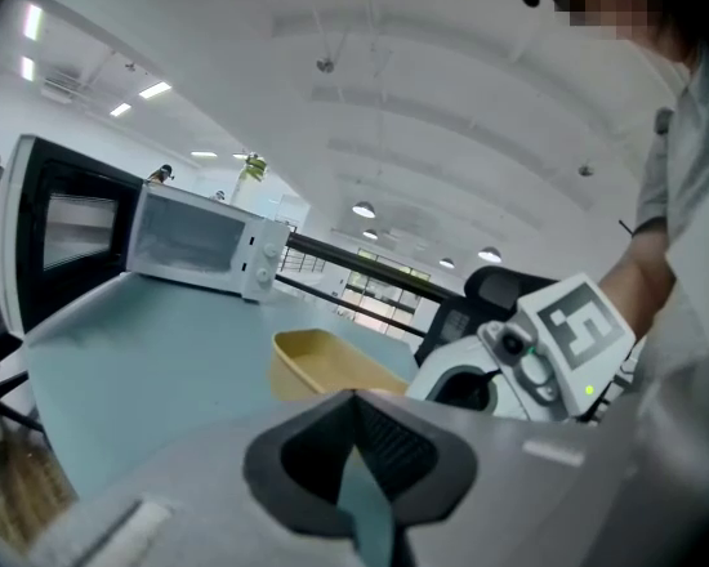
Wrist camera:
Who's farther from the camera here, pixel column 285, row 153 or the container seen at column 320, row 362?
pixel column 285, row 153
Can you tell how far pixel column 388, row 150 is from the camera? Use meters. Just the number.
3.78
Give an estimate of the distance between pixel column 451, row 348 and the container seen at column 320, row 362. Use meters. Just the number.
0.17
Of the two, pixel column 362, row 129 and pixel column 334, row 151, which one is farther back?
pixel column 334, row 151
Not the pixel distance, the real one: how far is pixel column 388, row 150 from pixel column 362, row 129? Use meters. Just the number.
0.72
